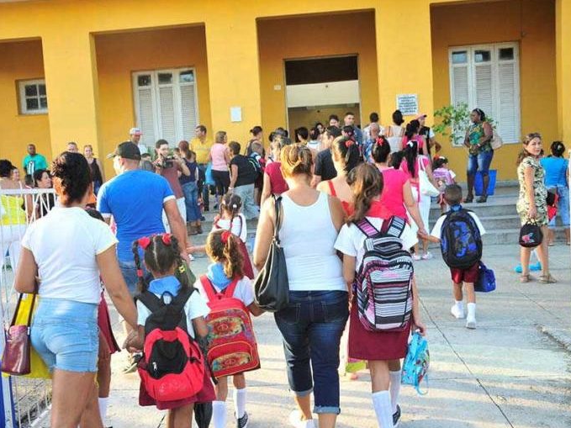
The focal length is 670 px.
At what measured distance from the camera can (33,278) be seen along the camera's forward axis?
353 centimetres

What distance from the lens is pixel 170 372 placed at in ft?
11.8

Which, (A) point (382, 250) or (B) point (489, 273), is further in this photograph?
(B) point (489, 273)

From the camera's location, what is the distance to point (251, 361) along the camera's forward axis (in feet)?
13.7

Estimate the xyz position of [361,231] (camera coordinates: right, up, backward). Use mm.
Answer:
(451, -105, -3981)

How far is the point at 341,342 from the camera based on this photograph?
582cm

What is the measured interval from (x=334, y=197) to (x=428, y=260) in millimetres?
6354

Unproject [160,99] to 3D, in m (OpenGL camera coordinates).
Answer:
(-3.12, 2.85, -16.51)

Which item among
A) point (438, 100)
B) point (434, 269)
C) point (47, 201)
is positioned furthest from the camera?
point (438, 100)

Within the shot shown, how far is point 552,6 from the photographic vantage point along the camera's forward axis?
50.5 feet

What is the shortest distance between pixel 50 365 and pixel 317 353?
60.3 inches

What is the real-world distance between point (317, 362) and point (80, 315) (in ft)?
4.64

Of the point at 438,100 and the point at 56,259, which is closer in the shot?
the point at 56,259

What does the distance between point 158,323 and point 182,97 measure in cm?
1347

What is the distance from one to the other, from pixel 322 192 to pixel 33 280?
1.77 m

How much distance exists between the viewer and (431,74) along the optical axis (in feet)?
45.0

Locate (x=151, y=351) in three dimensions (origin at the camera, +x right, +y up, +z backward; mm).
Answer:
(-723, -741, -3579)

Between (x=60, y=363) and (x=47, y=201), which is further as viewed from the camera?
(x=47, y=201)

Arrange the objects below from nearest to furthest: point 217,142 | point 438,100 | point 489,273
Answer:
point 489,273, point 217,142, point 438,100

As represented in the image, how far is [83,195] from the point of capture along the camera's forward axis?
359 centimetres

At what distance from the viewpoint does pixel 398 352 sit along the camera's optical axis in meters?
4.00

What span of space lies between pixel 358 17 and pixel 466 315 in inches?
409

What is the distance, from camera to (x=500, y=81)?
1591 cm
